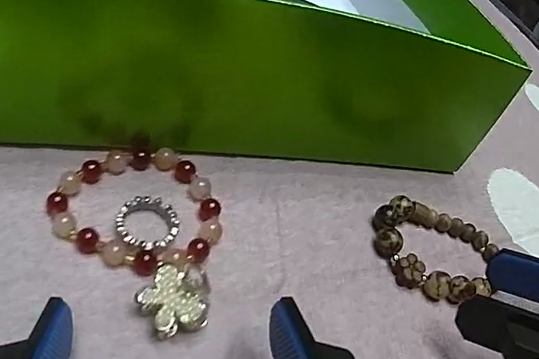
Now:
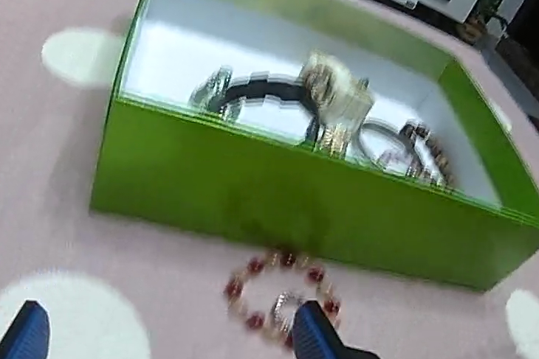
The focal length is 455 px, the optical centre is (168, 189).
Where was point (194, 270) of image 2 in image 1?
[11, 189]
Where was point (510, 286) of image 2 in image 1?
[488, 164]
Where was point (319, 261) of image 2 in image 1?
[194, 156]
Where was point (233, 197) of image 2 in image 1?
[29, 81]
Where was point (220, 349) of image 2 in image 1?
[38, 284]
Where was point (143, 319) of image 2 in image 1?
out of view
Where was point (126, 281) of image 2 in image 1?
out of view
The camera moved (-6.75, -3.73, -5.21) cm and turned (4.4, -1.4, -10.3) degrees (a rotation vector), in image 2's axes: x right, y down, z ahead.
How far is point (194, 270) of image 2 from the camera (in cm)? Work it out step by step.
In image 1: (11, 189)
Lens distortion: too large to triangulate
Estimated depth ≈ 21.5 cm
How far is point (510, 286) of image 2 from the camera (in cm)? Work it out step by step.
In image 1: (488, 164)
Lens distortion: too large to triangulate
Estimated depth ≈ 27.1 cm
